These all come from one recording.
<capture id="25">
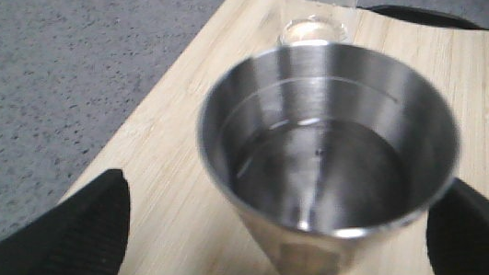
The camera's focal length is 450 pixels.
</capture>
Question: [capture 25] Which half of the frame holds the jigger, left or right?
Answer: right

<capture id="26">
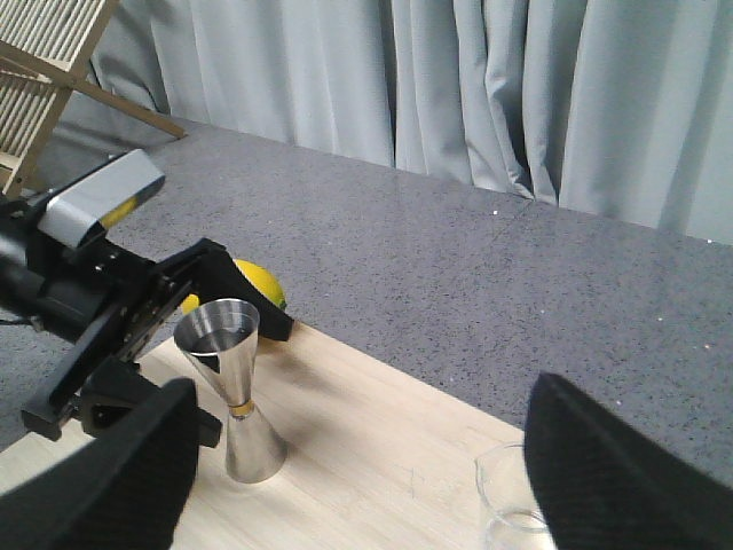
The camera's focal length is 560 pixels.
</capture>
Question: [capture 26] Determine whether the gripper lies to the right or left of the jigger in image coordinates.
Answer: right

